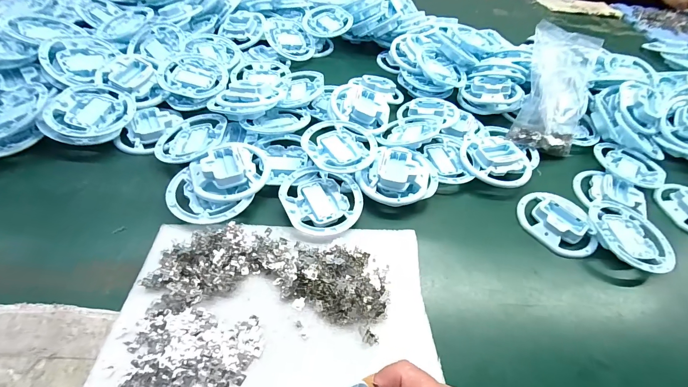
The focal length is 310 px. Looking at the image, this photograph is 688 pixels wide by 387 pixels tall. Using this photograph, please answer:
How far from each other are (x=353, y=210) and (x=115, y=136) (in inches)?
14.53

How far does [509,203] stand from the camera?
46.3 centimetres

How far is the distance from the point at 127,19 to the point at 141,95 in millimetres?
261

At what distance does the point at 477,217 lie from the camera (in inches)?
17.51

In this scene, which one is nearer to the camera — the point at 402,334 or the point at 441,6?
the point at 402,334

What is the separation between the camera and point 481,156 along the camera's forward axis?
470mm

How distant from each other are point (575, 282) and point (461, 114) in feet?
1.031

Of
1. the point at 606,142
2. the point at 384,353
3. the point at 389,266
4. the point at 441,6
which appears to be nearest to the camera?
the point at 384,353

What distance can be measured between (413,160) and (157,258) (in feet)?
1.105

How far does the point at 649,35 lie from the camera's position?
92.3cm

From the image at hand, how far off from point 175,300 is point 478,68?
0.635 metres

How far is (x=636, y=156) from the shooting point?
550 millimetres

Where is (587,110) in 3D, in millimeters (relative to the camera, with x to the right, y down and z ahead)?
(459, -156, 591)

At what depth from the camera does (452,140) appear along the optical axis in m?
0.514

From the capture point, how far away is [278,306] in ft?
1.063

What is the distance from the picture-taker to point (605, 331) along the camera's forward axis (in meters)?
0.354

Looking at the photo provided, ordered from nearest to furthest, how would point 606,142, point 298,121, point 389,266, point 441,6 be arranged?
point 389,266 < point 298,121 < point 606,142 < point 441,6

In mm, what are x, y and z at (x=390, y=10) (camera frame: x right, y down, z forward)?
(112, -437, 751)

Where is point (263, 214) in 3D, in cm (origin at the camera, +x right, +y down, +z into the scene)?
(-10.5, 2.8, 40.8)

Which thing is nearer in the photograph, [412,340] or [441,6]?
[412,340]

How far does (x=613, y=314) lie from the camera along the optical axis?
14.31 inches

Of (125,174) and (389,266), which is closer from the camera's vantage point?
(389,266)

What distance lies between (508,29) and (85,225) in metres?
1.037
